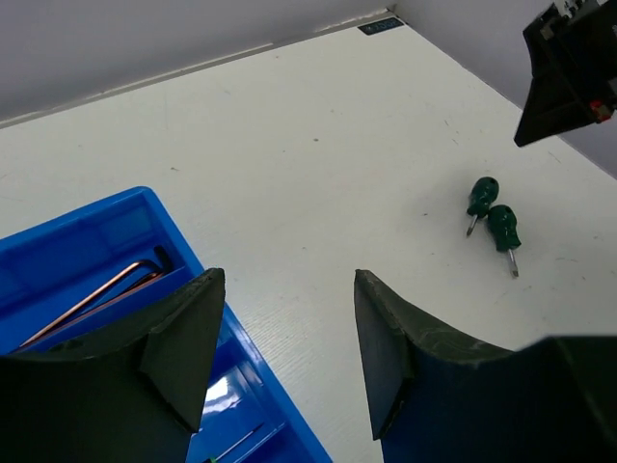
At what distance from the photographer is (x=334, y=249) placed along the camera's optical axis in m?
0.460

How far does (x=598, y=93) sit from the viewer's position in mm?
304

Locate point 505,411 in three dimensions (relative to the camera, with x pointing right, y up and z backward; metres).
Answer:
(0.024, -0.020, -0.043)

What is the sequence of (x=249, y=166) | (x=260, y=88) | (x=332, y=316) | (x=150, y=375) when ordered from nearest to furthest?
(x=150, y=375) < (x=332, y=316) < (x=249, y=166) < (x=260, y=88)

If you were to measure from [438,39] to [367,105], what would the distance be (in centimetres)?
33.8

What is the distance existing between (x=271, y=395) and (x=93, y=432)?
24.5 cm

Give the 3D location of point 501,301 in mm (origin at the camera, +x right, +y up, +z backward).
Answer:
(243, -80, -455)

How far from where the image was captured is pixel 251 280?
422mm

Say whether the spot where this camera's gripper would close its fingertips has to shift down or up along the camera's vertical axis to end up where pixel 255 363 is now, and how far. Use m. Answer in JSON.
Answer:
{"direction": "down", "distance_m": 0.082}

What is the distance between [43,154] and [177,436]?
0.499m

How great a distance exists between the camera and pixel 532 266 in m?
0.490

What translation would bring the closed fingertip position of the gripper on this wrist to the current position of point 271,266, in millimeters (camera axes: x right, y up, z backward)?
(-29, -19, -285)

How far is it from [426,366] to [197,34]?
0.663m

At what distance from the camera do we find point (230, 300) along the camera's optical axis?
406 mm

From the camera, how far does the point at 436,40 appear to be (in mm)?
814

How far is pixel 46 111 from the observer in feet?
1.723

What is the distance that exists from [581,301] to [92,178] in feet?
2.068

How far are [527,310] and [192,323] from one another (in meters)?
0.465

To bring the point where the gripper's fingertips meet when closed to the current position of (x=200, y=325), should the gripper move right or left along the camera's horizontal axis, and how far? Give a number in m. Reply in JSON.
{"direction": "left", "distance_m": 0.026}

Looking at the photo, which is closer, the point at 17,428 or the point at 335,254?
the point at 17,428

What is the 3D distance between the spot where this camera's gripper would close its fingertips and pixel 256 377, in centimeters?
18.2

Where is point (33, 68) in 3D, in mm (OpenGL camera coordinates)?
(-352, 218, -491)

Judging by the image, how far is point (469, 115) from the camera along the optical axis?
2.122 feet

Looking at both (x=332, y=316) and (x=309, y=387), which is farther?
(x=332, y=316)

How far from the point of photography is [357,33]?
2.422 ft

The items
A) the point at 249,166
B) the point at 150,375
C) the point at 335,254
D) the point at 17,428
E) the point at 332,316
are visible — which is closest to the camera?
the point at 17,428

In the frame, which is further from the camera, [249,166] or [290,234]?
[249,166]
